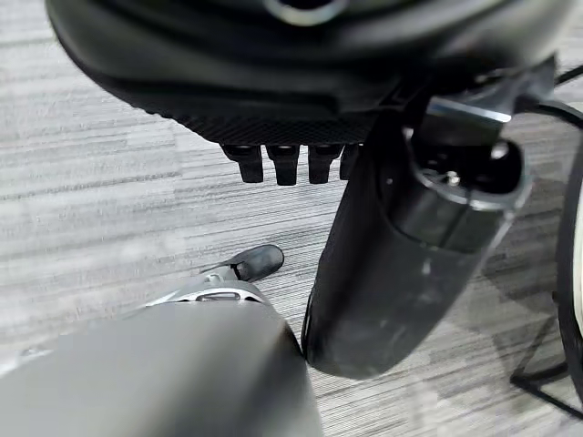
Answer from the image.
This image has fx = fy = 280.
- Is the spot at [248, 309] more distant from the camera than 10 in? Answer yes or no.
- no
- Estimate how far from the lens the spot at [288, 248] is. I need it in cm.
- Around 61.2 cm.
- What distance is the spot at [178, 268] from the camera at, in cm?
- Depth: 57.6 cm.
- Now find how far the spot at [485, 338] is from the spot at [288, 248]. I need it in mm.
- That's roughly 562 mm.
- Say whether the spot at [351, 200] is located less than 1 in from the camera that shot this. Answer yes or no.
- no
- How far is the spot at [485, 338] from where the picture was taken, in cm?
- It's roughly 71.0 cm from the lens.
